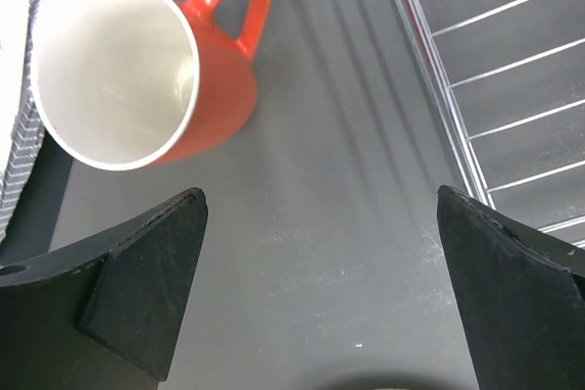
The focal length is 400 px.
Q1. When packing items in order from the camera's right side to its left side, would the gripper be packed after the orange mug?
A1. no

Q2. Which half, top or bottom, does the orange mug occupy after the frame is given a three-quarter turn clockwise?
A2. bottom

